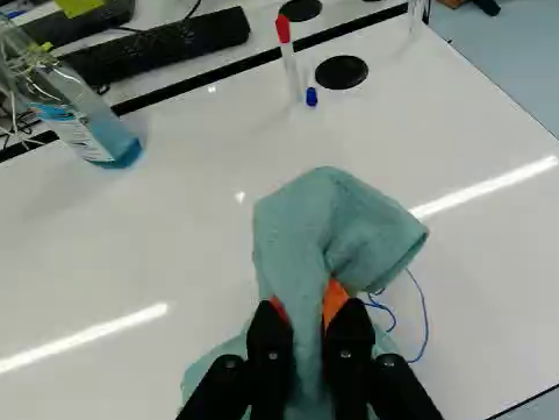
The tabletop near x=203, y=244 is at a depth of 36 cm.
Taking the green towel near x=295, y=233 as the reference, point x=539, y=132 is farther away by 21 cm.
Measured in 3D, the distance from the green towel near x=295, y=233 to the tabletop near x=203, y=244 is 25 cm.
